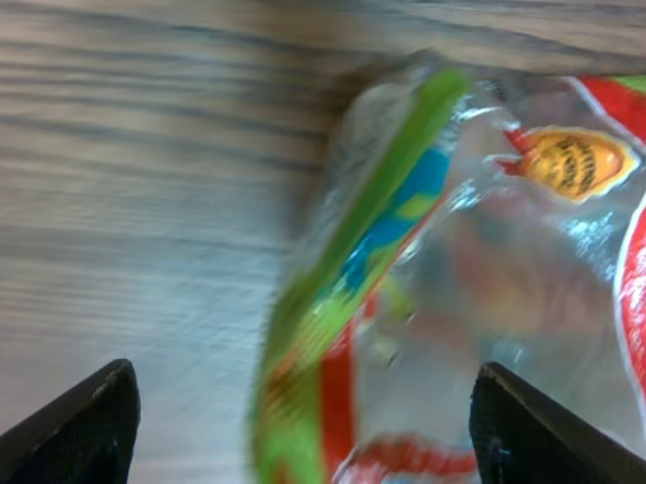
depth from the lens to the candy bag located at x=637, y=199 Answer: About 11.4 centimetres.
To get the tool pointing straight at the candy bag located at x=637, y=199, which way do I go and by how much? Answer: Right: 7.8 centimetres, up: 2.5 centimetres.
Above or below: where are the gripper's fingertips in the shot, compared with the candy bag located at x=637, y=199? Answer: Below.
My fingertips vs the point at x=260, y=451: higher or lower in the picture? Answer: Higher.
